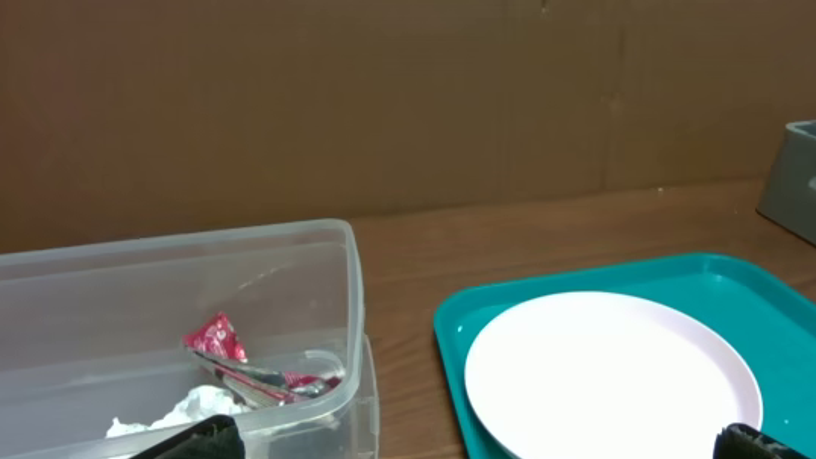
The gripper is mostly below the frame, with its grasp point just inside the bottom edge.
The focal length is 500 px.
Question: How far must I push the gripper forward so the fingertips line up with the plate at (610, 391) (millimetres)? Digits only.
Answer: 192

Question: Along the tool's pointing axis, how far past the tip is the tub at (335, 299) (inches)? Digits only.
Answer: 9.6

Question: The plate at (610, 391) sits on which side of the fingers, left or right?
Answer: right

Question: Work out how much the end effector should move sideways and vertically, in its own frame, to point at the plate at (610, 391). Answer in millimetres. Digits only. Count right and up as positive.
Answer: 88, -148

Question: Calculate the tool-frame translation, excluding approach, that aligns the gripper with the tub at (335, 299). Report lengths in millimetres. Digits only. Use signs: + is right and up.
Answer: -106, -106

